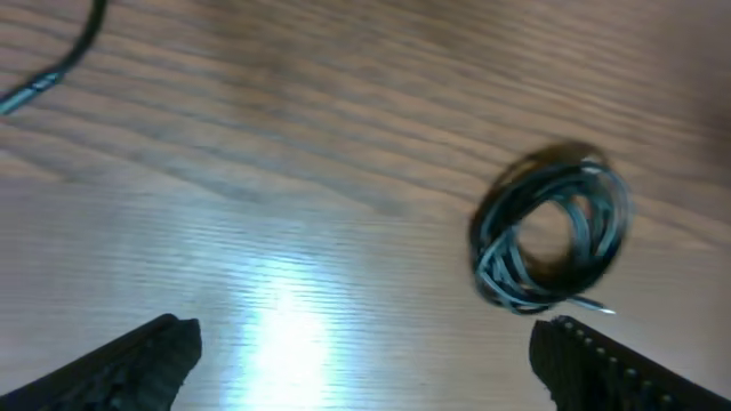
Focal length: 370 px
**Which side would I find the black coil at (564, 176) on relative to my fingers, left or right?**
right

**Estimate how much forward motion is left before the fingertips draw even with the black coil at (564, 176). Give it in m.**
0.144

